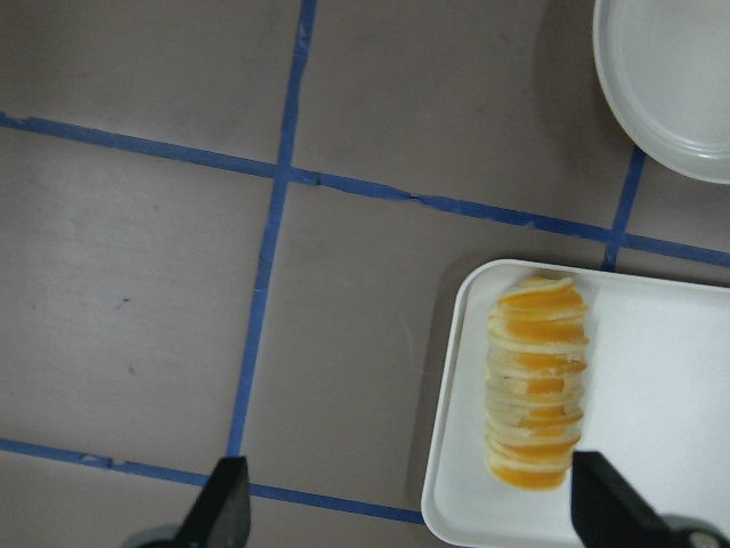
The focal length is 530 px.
Q: How far forward must the end effector still travel before its fingertips come level with the bread at [534, 388]? I need it in cm.
A: 18.7 cm.
Q: Based on this wrist cam shot, is the bread at [534, 388] left of where the TCP is now?
A: Nope.
